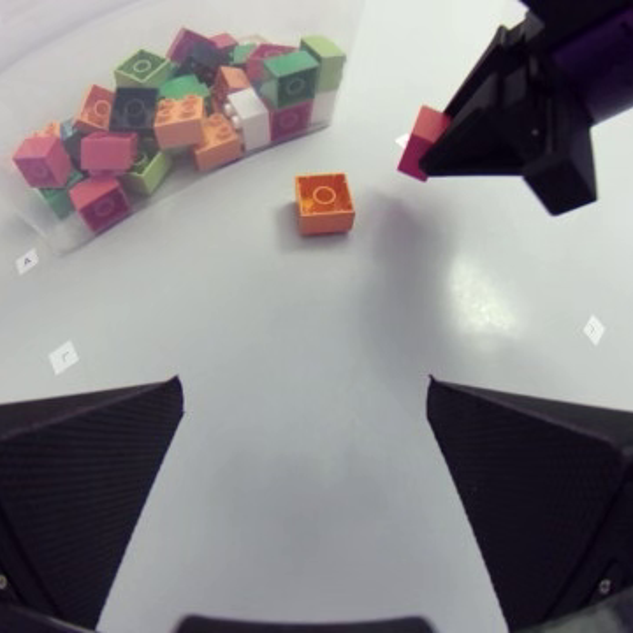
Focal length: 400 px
Q1. For a two-finger grasp, how wide is the orange brick?
A1. roughly 3.4 cm

Q2. Can you tell how far the orange brick is from the camera?
A2. roughly 23.9 cm

